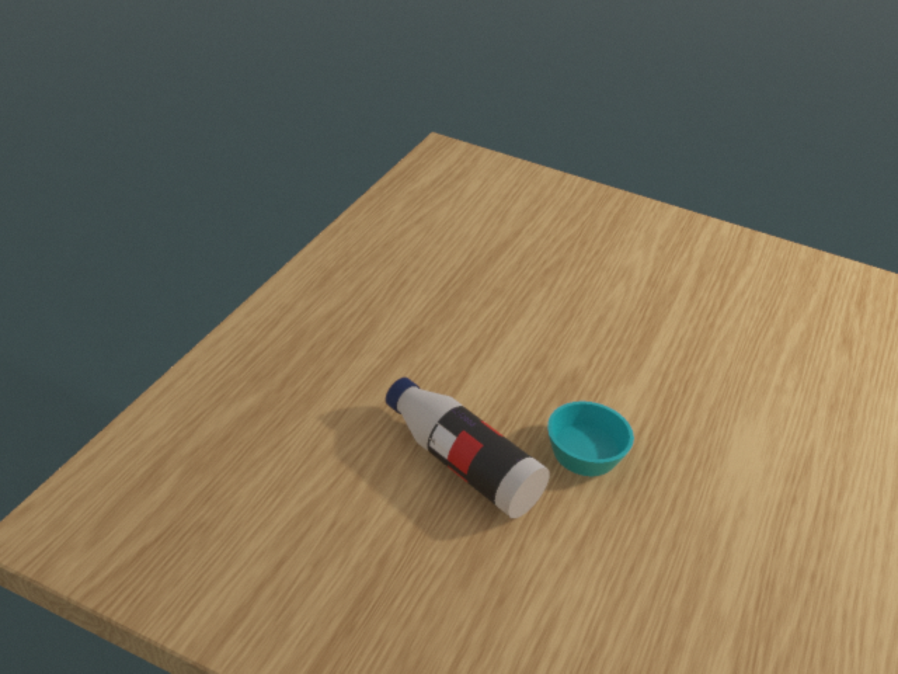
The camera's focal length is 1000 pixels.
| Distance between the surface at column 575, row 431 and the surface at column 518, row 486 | 12.5 centimetres |
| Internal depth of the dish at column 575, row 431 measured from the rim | 2.0 centimetres |
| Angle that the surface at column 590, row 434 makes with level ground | 1° |
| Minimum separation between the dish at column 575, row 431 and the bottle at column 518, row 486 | 3.2 centimetres |
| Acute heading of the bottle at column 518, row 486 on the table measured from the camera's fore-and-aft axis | 49° |
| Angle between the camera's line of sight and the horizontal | 39° |
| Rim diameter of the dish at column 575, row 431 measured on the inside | 6.7 centimetres |
